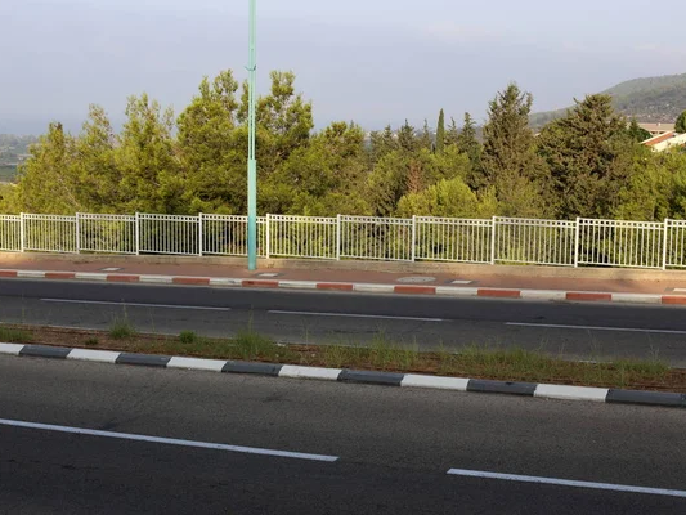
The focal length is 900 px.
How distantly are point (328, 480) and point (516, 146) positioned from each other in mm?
51750

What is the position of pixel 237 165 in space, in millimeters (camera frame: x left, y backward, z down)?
(3625, -31089, -3161)

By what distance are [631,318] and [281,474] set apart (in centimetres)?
947

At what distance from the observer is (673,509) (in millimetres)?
5505

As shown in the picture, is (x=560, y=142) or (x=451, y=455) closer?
(x=451, y=455)

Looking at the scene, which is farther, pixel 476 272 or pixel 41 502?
pixel 476 272

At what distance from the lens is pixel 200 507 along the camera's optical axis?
18.4ft

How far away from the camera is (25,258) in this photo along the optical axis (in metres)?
25.8

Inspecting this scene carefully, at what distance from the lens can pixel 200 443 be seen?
700 centimetres

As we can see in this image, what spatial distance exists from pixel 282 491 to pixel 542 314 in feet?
31.2

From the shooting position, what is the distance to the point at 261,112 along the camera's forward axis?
32860 millimetres

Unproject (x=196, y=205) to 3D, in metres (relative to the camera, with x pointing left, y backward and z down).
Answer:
(4.78, -29.48, -1.70)

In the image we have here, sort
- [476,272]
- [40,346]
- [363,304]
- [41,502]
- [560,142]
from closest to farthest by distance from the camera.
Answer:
1. [41,502]
2. [40,346]
3. [363,304]
4. [476,272]
5. [560,142]

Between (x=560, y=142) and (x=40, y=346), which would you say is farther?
(x=560, y=142)

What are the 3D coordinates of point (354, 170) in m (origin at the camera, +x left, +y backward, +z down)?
(-0.62, -48.03, -4.62)

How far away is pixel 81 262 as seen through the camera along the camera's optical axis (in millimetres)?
24326

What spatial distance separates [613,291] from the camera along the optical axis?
56.4ft

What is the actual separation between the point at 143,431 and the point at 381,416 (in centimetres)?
199

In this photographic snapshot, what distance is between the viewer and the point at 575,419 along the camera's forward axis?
758 centimetres

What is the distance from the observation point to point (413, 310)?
15218mm

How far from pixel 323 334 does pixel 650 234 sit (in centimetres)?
973

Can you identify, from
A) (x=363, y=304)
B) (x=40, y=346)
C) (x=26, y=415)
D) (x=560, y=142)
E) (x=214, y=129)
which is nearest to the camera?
(x=26, y=415)

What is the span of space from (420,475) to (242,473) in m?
1.23
